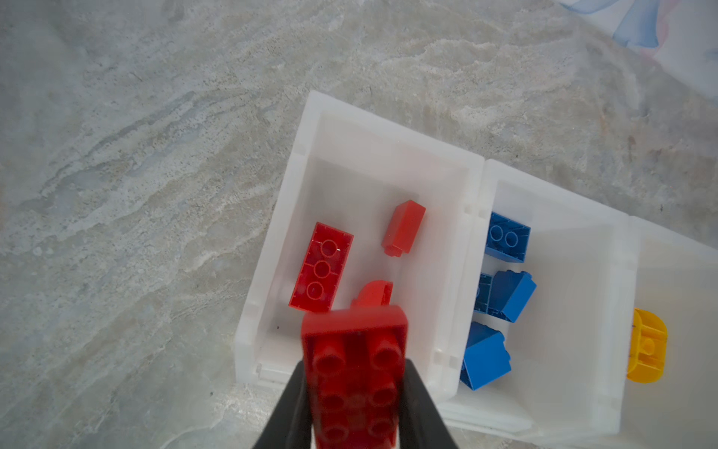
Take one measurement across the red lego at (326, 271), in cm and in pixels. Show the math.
Actual size ≈ 3.2 cm
Opposite edges: (302, 263), (341, 276)
Apparent size = sqrt((341 - 302)^2 + (276 - 263)^2) = 41 px
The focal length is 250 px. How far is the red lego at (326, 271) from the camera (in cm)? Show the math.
Distance = focal length * actual size / apparent size = 250 * 3.2 / 41 = 19.5 cm
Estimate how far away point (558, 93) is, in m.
0.281
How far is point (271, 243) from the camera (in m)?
0.141
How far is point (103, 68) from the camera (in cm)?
20.4
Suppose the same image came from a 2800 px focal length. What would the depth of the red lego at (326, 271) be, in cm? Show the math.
Distance = focal length * actual size / apparent size = 2800 * 3.2 / 41 = 218.5 cm
